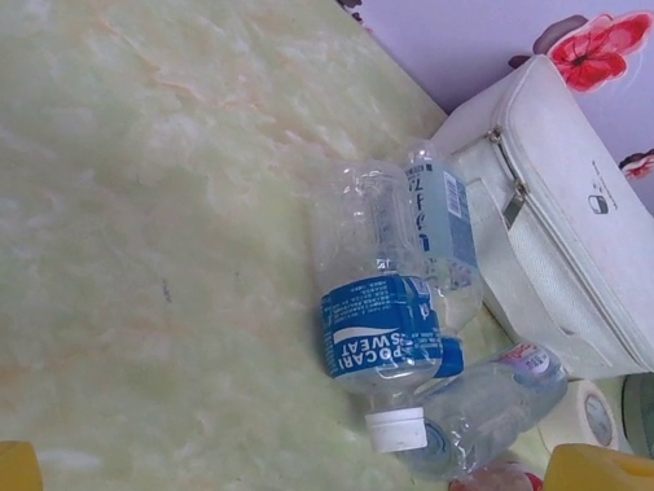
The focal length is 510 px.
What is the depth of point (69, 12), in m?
0.272
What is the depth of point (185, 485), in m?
0.225
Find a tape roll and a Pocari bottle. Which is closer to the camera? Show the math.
Tape roll: at (583, 417), depth ≈ 40.5 cm
Pocari bottle: at (381, 329), depth ≈ 26.1 cm
Depths: 26.1 < 40.5
Answer: Pocari bottle
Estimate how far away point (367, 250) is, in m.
0.278
